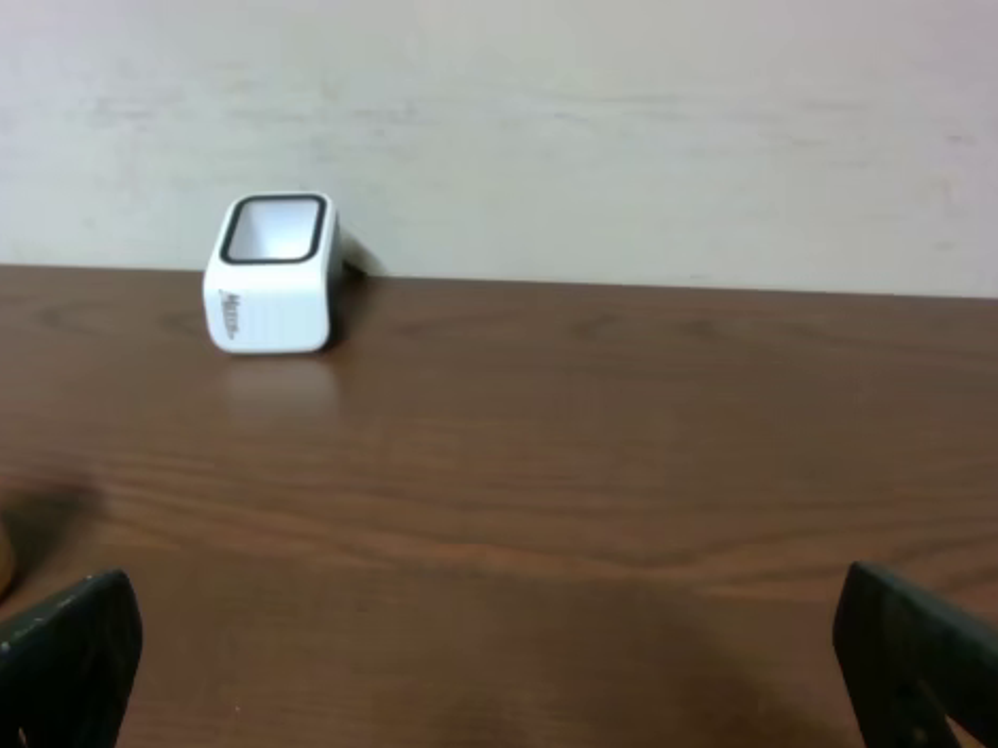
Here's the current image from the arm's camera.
[request] Horizontal alignment with the white barcode scanner at (270,275) requires moving which way, left or right?
[reply] Easy: left.
[request] Question for the scene: gripper goes 6.3 inches ahead in its facing direction — is the white barcode scanner at (270,275) still beyond it?
[reply] Yep.
